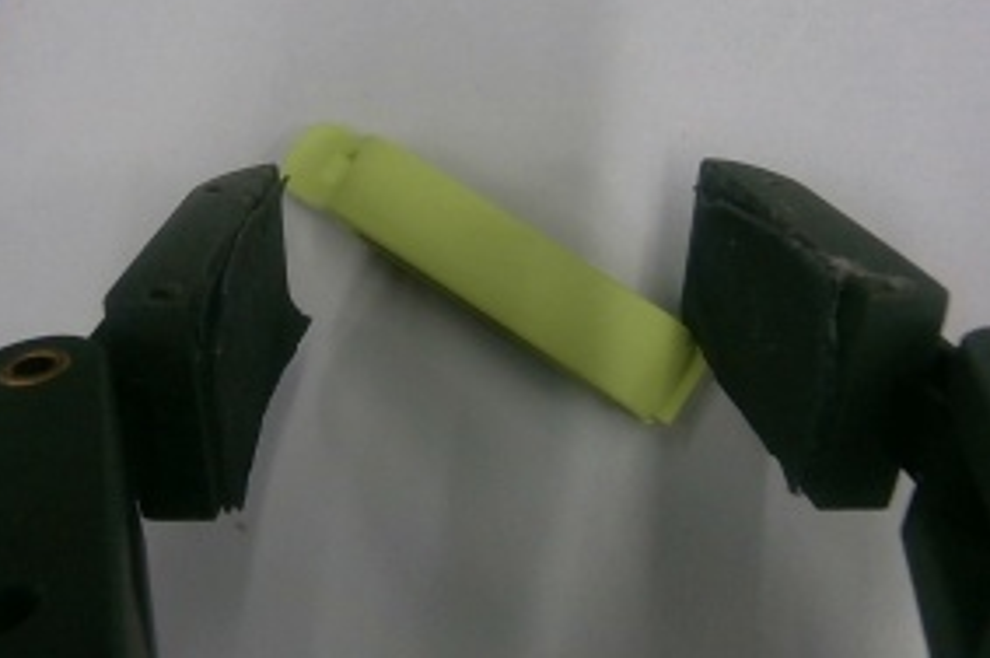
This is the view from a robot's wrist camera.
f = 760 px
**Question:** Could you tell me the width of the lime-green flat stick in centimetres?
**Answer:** 1.3 centimeters

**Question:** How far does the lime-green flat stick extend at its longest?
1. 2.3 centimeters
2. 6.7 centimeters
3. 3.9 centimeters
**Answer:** 2

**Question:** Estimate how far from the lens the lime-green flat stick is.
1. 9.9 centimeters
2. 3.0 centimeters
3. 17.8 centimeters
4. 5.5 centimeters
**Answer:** 1

